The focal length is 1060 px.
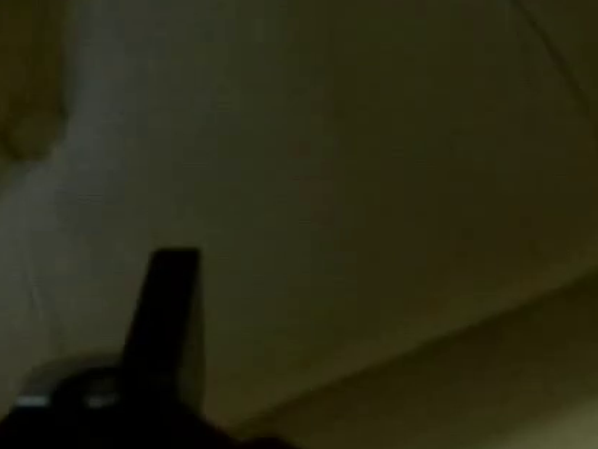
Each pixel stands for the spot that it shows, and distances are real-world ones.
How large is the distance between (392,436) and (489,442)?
3.5cm

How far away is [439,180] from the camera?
318 millimetres

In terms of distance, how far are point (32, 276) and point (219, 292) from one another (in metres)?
0.06

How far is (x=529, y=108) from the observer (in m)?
0.32

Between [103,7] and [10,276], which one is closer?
[10,276]

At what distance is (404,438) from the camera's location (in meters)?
0.39

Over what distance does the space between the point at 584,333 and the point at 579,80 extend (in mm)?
114

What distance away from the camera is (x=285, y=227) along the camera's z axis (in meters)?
0.32

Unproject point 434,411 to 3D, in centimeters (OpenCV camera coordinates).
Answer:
(4.9, 6.7, 39.0)

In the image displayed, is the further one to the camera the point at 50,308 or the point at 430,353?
the point at 430,353

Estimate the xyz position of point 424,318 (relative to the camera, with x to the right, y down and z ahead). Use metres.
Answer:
(0.038, 0.029, 0.329)

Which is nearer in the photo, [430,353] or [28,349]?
[28,349]

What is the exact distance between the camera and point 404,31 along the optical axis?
12.97 inches

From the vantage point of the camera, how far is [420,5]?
33.2 cm

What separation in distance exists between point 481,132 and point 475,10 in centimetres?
4.0

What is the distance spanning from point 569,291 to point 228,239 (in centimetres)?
14.7

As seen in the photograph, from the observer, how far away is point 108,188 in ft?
1.06

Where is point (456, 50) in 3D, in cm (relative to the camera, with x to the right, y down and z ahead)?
(4.8, -5.4, 32.4)

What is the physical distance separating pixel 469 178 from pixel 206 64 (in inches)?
3.58

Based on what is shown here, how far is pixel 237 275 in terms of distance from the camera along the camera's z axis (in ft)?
1.03

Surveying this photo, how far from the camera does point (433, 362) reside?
0.39 metres
